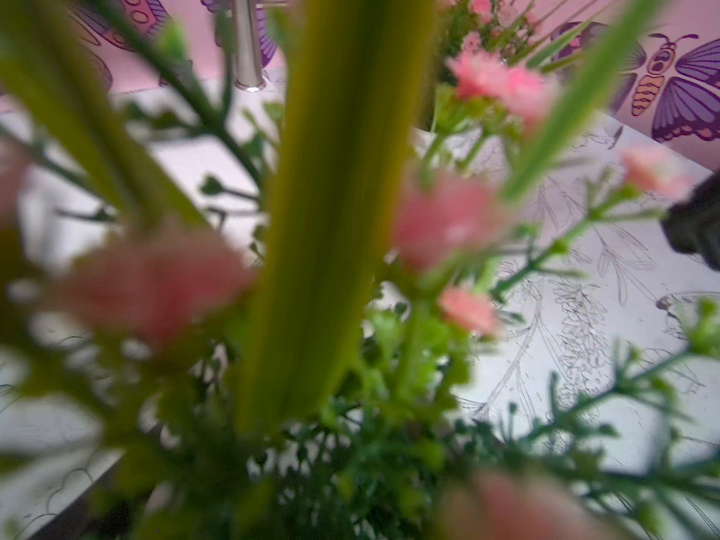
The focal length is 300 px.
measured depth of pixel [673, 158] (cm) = 48
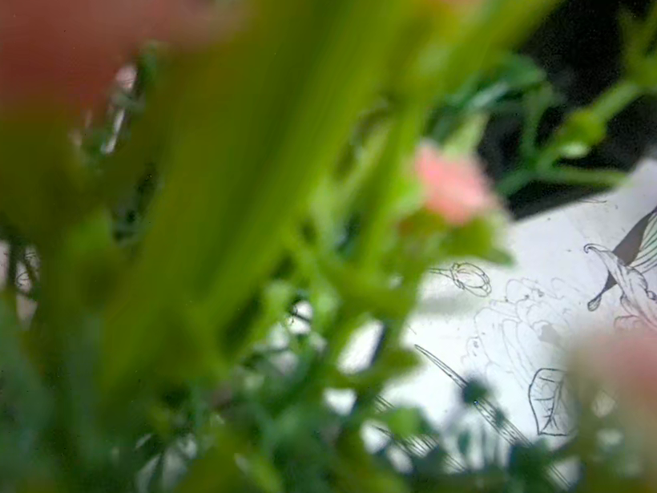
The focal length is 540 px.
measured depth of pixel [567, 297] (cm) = 36
